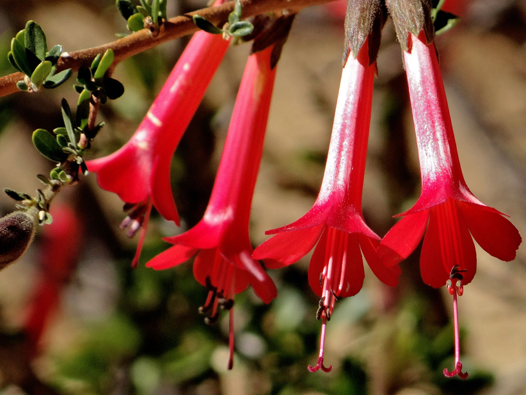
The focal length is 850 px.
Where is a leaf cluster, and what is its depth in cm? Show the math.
Location: (36, 59)
Opposite edges: (22, 29), (50, 88)
Apparent size = √((50 − 22)² + (88 − 29)²) = 65 px
True size ≈ 1.2 cm
Depth = focal length × true size ÷ apparent size = 850 × 1.2 ÷ 65 = 15.7 cm
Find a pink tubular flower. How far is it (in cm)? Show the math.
Location: (442, 194)
Opposite edges: (419, 36), (465, 376)
Apparent size = √((465 − 419)² + (376 − 36)²) = 343 px
True size ≈ 7.5 cm
Depth = focal length × true size ÷ apparent size = 850 × 7.5 ÷ 343 = 18.6 cm
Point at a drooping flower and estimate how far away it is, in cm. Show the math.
Location: (337, 203)
Opposite edges: (311, 369), (368, 3)
Apparent size = √((368 − 311)² + (369 − 3)²) = 370 px
True size ≈ 8.2 cm
Depth = focal length × true size ÷ apparent size = 850 × 8.2 ÷ 370 = 18.8 cm
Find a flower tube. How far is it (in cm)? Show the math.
Location: (231, 204)
Opposite edges: (228, 368), (262, 50)
Apparent size = √((262 − 228)² + (368 − 50)²) = 320 px
True size ≈ 7.7 cm
Depth = focal length × true size ÷ apparent size = 850 × 7.7 ÷ 320 = 20.5 cm
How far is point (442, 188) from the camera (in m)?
0.179
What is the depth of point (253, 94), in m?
0.206
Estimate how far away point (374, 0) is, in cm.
18.2
